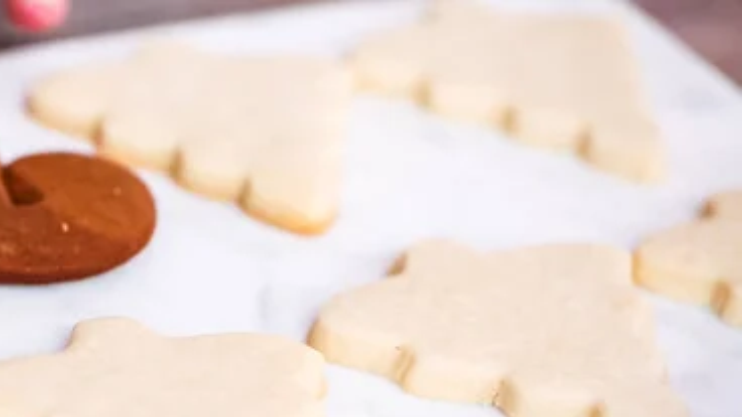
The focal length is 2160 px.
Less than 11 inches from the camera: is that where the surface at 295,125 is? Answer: No.
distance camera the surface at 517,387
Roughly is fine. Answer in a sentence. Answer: Measured from the camera, the surface at 517,387 is 16 inches away.
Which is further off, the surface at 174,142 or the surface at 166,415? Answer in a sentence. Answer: For the surface at 174,142 versus the surface at 166,415, the deeper object is the surface at 174,142.
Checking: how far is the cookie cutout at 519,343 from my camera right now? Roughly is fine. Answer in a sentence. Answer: From the lens, the cookie cutout at 519,343 is about 16 inches away.
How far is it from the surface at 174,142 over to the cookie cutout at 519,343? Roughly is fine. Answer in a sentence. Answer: The distance separating the surface at 174,142 and the cookie cutout at 519,343 is roughly 4 inches.
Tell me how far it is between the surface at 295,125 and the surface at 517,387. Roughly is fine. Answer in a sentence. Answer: From the surface at 295,125 to the surface at 517,387 it is 4 inches.
